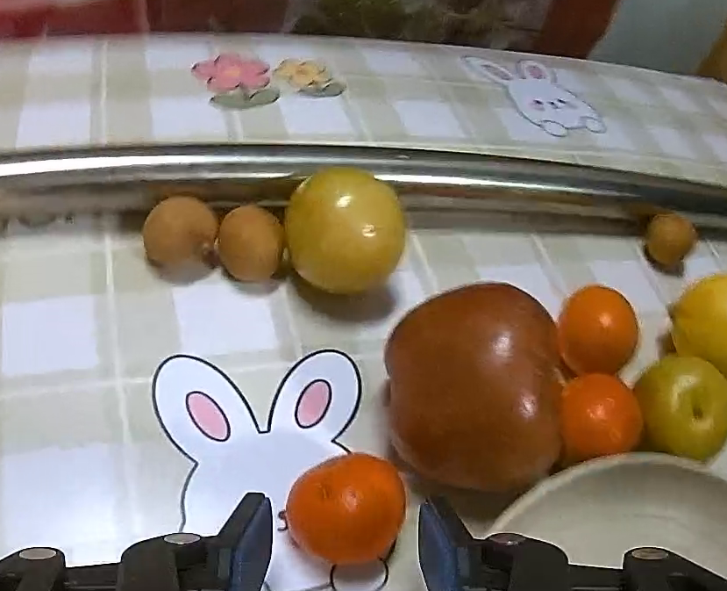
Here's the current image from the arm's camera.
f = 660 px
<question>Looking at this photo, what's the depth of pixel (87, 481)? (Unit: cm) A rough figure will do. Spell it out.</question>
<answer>Nineteen centimetres</answer>
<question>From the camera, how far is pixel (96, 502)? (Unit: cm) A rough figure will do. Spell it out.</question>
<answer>Eighteen centimetres</answer>
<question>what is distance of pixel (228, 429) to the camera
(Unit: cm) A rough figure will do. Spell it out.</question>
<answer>Twenty-one centimetres</answer>
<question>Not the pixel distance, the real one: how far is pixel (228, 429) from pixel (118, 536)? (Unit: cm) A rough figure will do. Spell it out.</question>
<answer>Five centimetres</answer>
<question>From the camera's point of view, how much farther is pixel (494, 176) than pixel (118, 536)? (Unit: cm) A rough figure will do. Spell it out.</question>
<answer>Twelve centimetres</answer>
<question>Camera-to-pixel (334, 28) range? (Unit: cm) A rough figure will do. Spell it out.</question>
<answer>Sixty-one centimetres</answer>
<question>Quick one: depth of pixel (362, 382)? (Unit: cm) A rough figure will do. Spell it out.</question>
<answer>Twenty-four centimetres</answer>
